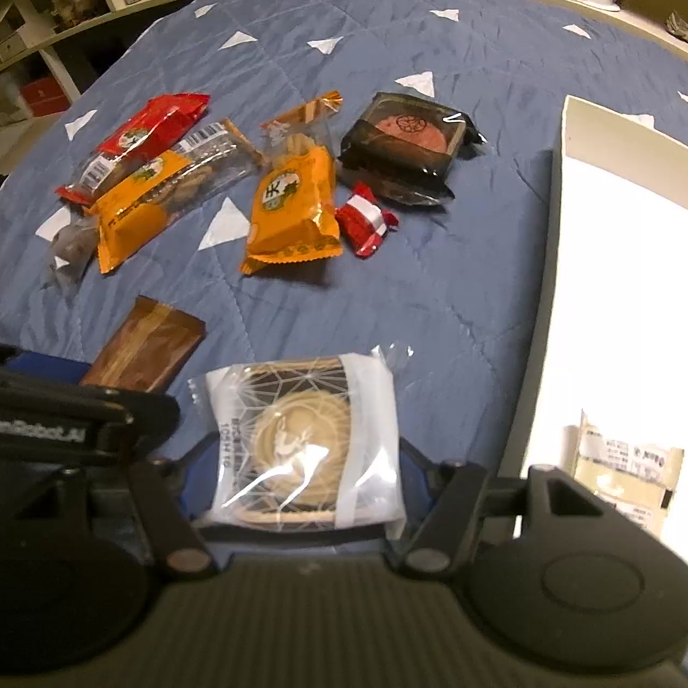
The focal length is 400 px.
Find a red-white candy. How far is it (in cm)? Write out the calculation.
Position in the image: (366, 220)
Edges: (344, 202), (382, 243)
Size in the image = √((382 - 344)² + (243 - 202)²) = 56 px
Real size ≈ 3.2 cm
Depth = focal length · real size / size in the image = 400 · 3.2 / 56 = 22.9 cm
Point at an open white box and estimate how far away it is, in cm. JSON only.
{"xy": [559, 255], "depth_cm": 14.5}
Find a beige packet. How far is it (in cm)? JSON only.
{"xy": [629, 472], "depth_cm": 13.4}
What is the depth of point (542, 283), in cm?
19.3
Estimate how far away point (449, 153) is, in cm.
20.7
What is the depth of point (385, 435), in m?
0.130
